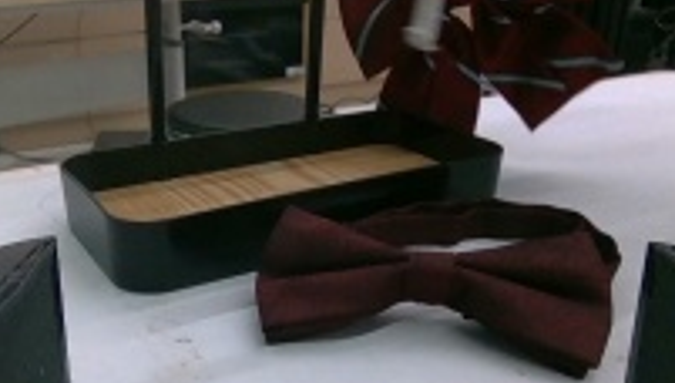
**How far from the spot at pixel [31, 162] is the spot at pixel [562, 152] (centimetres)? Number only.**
229.7

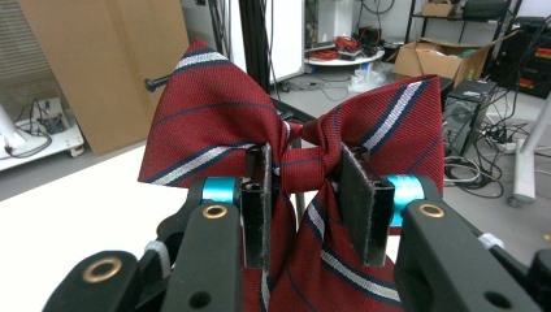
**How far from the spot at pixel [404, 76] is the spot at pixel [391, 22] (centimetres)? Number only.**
92.9

